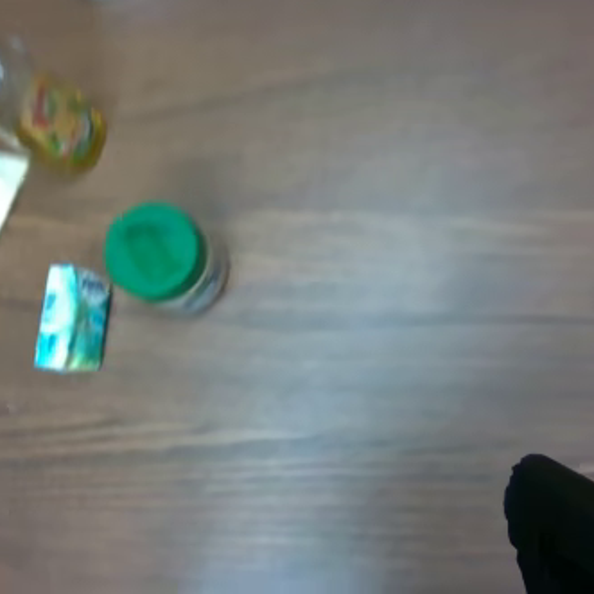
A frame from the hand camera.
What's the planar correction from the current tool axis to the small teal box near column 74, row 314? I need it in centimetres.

11.6 cm left; 13.7 cm down

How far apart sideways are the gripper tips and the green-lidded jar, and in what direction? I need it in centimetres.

4.7 cm left

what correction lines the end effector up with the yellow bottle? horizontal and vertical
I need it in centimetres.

14.0 cm left; 1.0 cm up

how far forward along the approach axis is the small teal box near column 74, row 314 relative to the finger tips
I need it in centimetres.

About 30.1 cm

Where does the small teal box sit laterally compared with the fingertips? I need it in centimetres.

11.6 cm left

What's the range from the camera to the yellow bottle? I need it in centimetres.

About 40.0 cm

